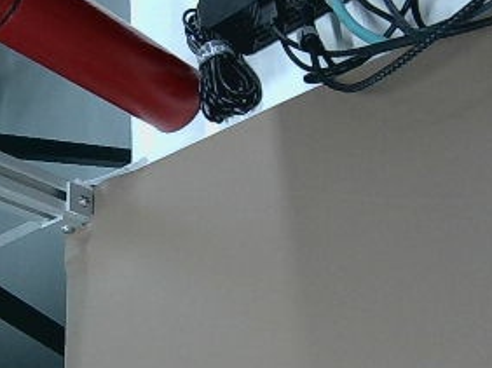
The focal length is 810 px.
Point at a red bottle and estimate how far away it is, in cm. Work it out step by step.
Pixel: (74, 32)
Opposite edges: (52, 70), (95, 4)
Size in pixels = √((95 - 52)² + (70 - 4)²) = 79 px
Actual size ≈ 5.8 cm
Depth = focal length × actual size / size in pixels = 810 × 5.8 / 79 = 59.5 cm
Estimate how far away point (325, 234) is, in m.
0.50
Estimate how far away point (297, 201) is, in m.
0.53
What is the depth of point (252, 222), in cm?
55.0
